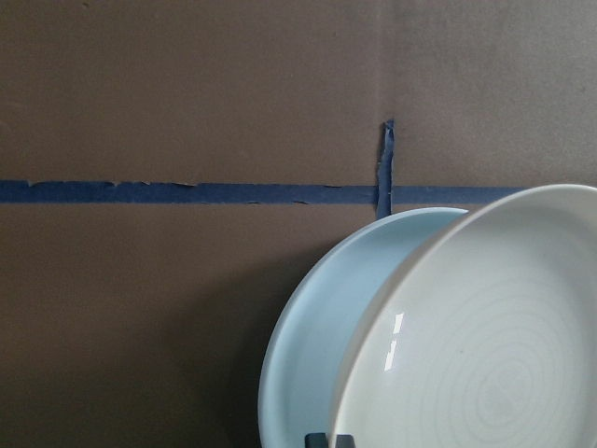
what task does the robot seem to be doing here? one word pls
Stacking

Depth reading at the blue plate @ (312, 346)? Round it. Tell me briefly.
That's 21 cm.

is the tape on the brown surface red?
No, the tape is blue.

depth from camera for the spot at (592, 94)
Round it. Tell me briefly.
I'd estimate 26 cm.

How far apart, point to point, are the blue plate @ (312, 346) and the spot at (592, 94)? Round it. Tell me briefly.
About 22 cm.

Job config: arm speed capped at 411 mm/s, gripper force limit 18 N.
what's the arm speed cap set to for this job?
411 mm/s

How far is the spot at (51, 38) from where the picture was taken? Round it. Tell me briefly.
About 18 cm from the camera.

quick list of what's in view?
white dish, light blue dish, blue tape, brown surface, gripper tips

